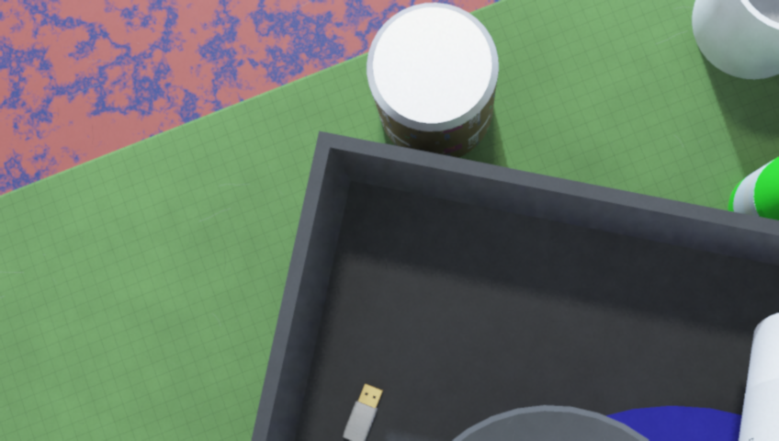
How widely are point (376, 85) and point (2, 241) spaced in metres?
0.289

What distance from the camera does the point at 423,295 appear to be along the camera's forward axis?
71.4 centimetres

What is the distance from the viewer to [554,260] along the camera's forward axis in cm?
71.2

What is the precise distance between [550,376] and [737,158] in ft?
0.605

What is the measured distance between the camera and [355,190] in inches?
28.55

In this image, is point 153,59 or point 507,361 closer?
point 507,361

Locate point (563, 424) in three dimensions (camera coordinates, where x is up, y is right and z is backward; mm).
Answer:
(-113, 96, -615)

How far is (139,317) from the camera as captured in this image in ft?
2.389

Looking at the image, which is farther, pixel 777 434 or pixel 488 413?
pixel 488 413

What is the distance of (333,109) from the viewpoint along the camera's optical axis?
73.7 centimetres

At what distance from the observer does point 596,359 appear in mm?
703

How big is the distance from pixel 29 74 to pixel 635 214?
1.268 meters

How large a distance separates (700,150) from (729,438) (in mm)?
182

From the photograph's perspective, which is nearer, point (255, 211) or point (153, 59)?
point (255, 211)

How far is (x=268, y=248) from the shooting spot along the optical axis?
72.8 centimetres

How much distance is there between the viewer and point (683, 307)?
0.703 meters

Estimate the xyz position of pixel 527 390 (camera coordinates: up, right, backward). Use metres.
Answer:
(-0.107, 0.087, -0.703)
